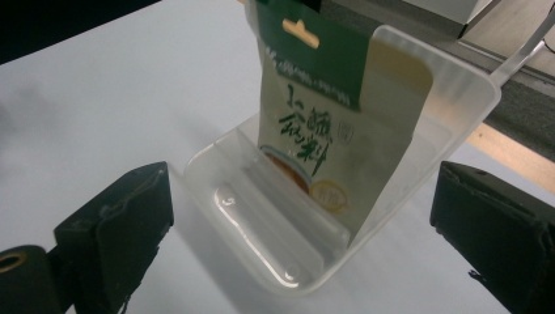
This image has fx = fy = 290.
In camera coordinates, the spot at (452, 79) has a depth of 239 mm.
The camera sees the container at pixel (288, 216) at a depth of 260 mm.
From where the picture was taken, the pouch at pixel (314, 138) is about 185 mm away.
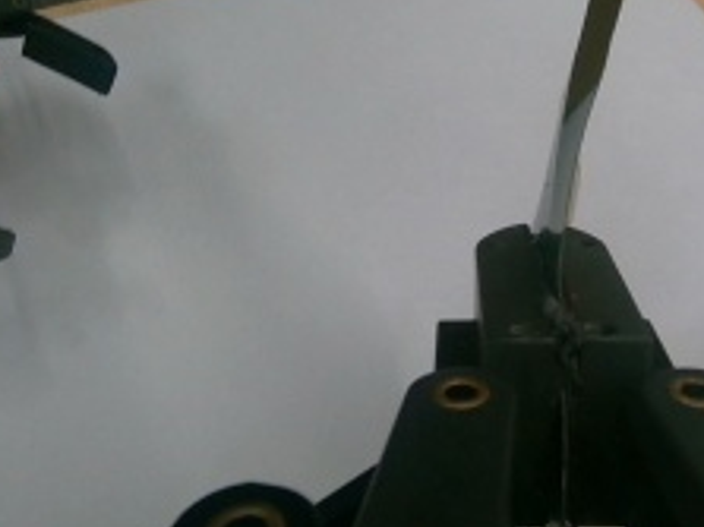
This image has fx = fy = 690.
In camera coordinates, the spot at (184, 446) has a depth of 301 mm.
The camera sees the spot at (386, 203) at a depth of 354 mm.
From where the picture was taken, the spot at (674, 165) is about 351 mm away.
